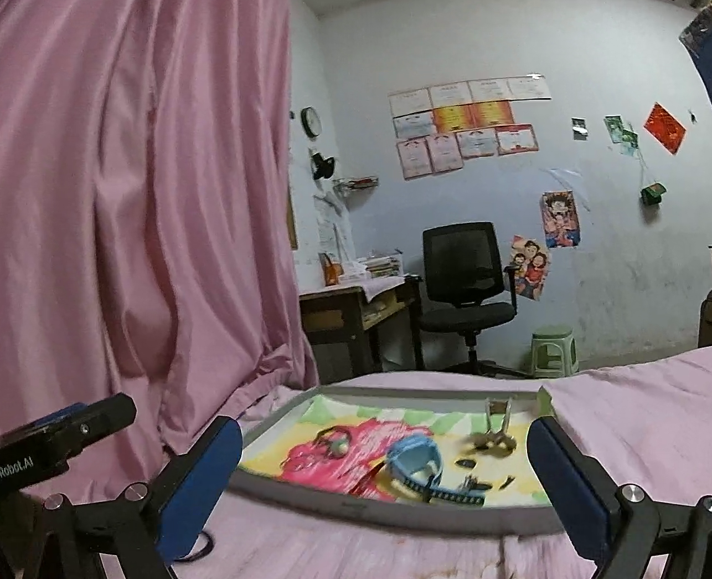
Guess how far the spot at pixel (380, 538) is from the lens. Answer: 21.7 cm
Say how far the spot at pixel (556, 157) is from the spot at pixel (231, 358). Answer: 219.4 cm
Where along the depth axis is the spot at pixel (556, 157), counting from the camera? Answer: 184.9 cm
